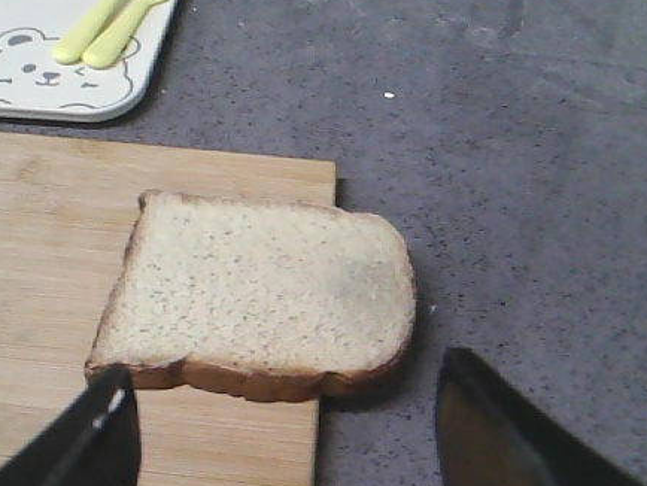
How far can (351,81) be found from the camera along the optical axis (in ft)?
1.671

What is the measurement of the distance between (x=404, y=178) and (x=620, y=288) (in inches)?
5.15

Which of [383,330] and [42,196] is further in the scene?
[42,196]

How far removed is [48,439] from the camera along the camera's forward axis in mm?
89

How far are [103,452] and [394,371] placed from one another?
0.264 metres

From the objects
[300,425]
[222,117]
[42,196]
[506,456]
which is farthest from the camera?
[222,117]

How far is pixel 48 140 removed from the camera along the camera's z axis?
0.419 metres

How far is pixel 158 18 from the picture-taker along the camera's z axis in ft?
1.786

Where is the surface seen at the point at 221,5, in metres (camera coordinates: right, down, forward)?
(-0.081, -0.189, 0.572)

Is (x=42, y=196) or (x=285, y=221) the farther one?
(x=42, y=196)

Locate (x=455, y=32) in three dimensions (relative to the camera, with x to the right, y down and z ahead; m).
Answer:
(0.100, -0.160, 0.561)

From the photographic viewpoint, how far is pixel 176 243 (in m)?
0.348

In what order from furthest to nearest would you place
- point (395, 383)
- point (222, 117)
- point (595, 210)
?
point (222, 117), point (595, 210), point (395, 383)

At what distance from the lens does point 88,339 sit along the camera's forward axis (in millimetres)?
329

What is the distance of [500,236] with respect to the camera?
41.1 centimetres

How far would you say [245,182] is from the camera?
405 mm

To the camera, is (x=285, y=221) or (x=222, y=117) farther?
(x=222, y=117)

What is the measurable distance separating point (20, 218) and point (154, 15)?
236 millimetres

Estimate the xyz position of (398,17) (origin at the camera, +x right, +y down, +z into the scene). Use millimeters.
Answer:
(59, -177, 573)

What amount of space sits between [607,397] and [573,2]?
1.226ft

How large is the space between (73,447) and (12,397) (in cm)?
24.6

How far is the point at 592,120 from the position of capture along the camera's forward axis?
491 mm
